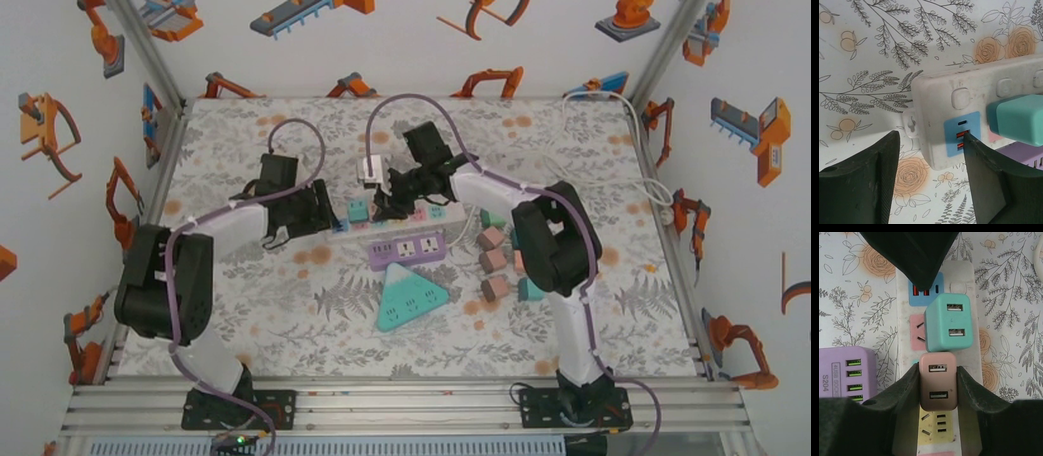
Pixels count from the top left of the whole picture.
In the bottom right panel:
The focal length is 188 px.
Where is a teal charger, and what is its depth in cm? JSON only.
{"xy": [949, 322], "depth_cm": 13.0}
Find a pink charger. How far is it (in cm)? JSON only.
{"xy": [938, 380], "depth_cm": 12.7}
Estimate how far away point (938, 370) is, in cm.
12.9
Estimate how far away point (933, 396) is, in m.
0.125
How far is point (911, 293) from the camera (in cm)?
17.7
